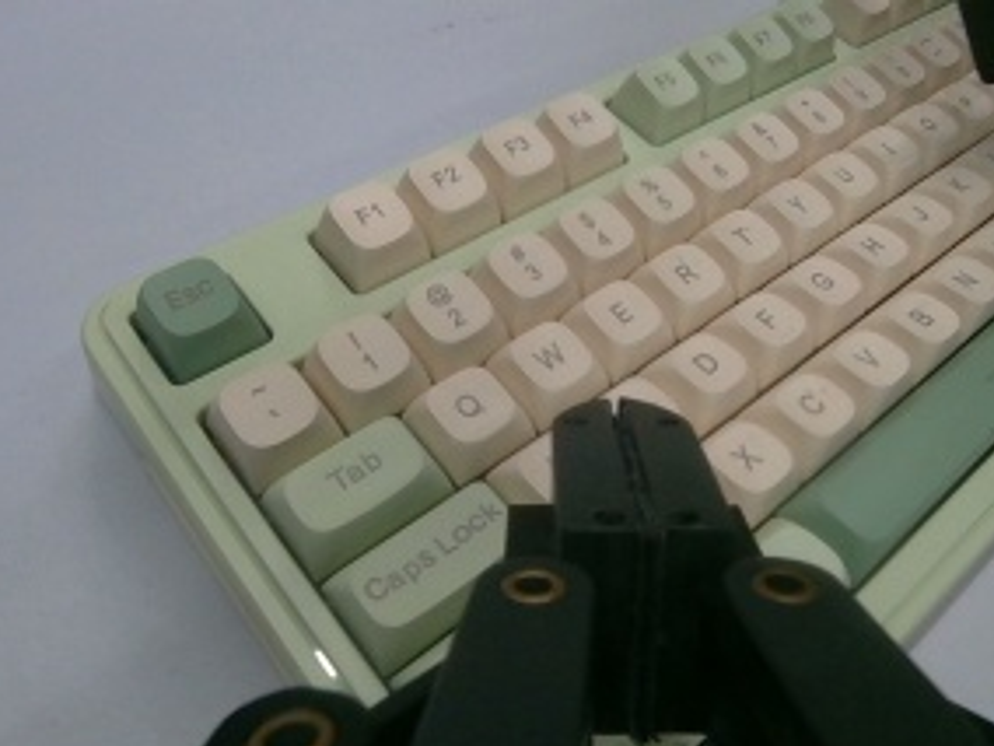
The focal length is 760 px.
Input: If the image were spun a whole turn in its own plane, would the green Esc key seen at (197, 323) lie to the right or left of the long green space bar?
Output: left
Input: Would the keyboard seen at (859, 253) mostly fit inside a crop of the image's left half?
Output: no
Input: A list of the two items meant to run from right to left was accidentally written left to right. Which item heads that mistaken list, the long green space bar or the green Esc key seen at (197, 323)?
Output: the green Esc key
Input: If you stood behind the camera looking the way it points, which hand would be on the side of the keyboard seen at (859, 253): left or right?
Output: right
